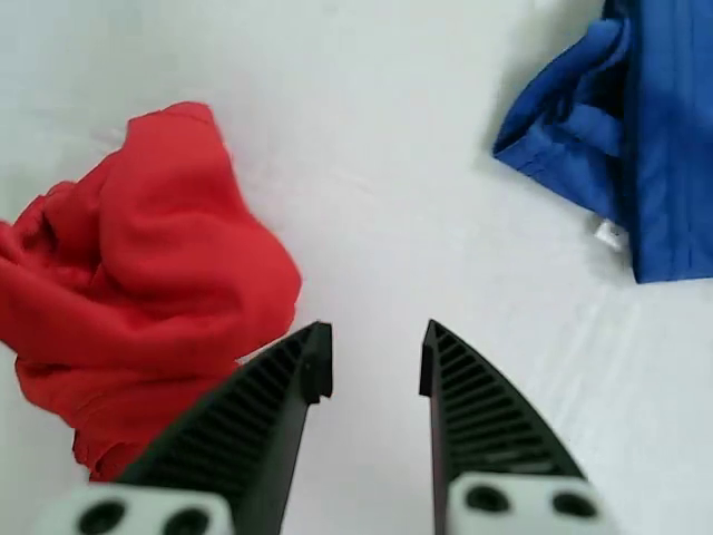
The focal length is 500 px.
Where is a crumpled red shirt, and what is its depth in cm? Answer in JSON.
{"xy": [134, 280], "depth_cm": 21.3}
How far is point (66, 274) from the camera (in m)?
0.24
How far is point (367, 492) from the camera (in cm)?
26.2
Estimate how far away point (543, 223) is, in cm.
23.5
